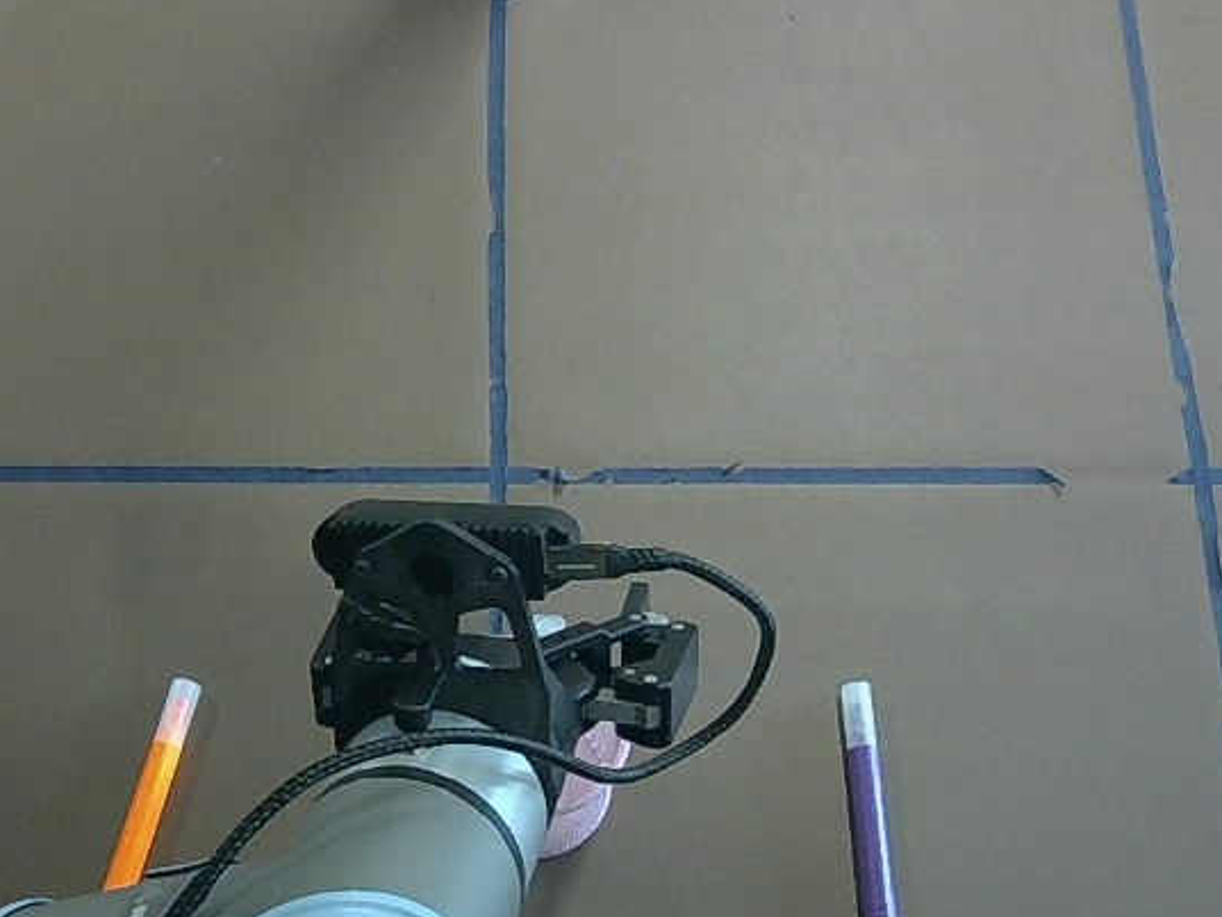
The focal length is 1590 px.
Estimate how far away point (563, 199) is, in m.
0.96
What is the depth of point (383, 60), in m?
1.00
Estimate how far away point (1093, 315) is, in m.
0.94
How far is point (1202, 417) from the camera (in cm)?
91.3
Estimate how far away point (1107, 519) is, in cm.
89.3
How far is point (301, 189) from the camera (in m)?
0.96
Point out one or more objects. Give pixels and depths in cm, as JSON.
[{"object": "purple highlighter pen", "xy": [859, 701], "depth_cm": 85.2}]
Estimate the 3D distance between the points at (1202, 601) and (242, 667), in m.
0.53
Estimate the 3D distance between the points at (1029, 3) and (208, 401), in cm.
58.5
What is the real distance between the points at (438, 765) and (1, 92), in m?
0.69
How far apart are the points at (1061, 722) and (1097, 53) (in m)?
0.45
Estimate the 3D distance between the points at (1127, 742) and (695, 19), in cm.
52.9
